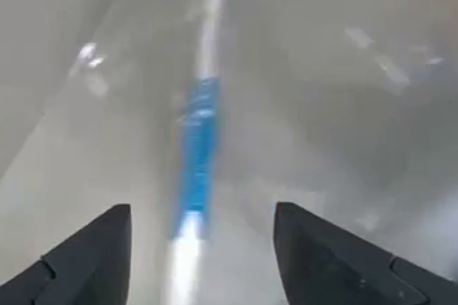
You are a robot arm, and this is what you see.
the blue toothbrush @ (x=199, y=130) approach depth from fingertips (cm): 7
